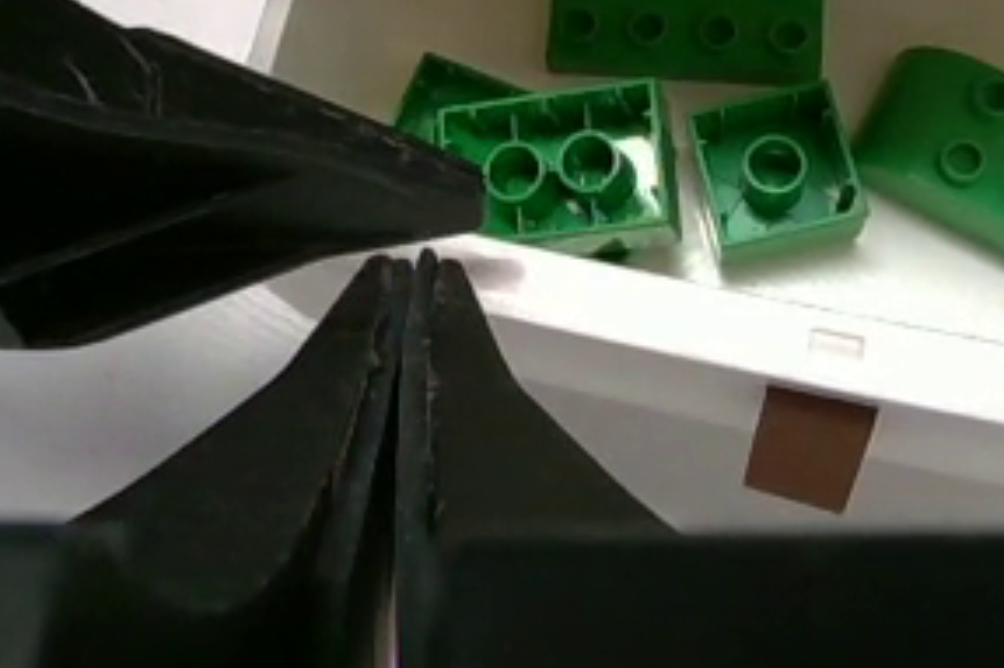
How far is it from the small green brick at pixel column 967, row 145 over to the bright green brick at pixel column 778, row 173? In inches, please. Reply in plain English. The estimated distance from the bright green brick at pixel column 778, row 173 to the small green brick at pixel column 967, row 145 is 1.6 in.
Do you know how wide the bright green brick at pixel column 778, row 173 is? In inches, please. Reply in plain English. A grasp on the bright green brick at pixel column 778, row 173 requires a jaw opening of about 1.2 in.
How much distance separates the camera from the bright green brick at pixel column 778, row 173? In inches, please. Reply in plain English. In this image, the depth of the bright green brick at pixel column 778, row 173 is roughly 11.8 in.
